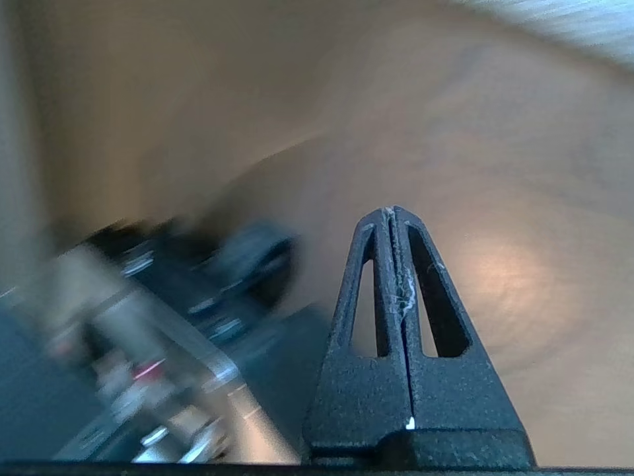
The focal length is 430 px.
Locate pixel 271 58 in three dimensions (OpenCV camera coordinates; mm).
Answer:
(-55, -222, 534)

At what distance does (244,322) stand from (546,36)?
1.307 ft

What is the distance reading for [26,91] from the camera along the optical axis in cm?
83.3

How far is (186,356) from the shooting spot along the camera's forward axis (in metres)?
0.433

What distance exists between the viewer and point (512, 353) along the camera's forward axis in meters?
0.480

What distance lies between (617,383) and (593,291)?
0.354 feet

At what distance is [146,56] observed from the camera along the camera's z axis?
66.8cm

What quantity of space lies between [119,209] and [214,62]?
42.0 centimetres

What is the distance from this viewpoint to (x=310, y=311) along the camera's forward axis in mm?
609

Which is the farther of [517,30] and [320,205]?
[320,205]

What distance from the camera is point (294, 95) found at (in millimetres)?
535

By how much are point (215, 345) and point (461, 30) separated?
388 millimetres

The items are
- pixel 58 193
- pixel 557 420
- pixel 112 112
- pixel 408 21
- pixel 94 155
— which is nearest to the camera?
pixel 408 21

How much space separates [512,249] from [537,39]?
20.5 centimetres

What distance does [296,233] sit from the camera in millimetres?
620

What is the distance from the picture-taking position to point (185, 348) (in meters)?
0.432

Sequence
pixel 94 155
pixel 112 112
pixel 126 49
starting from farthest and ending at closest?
pixel 94 155 → pixel 112 112 → pixel 126 49

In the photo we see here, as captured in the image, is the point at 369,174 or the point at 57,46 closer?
the point at 369,174

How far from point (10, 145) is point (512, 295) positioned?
0.944 metres

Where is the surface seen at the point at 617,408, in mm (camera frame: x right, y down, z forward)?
(324, 184, 426)

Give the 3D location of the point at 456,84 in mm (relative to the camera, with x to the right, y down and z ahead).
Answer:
(140, -153, 414)

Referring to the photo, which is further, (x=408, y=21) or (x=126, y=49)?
(x=126, y=49)

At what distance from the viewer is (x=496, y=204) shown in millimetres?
432
